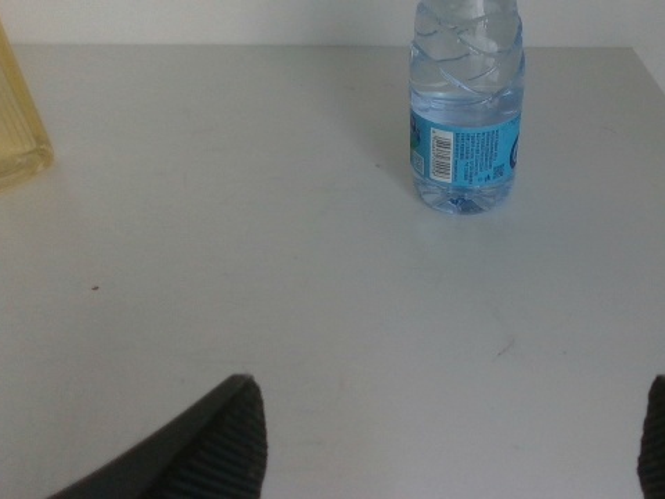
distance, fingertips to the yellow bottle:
405 millimetres
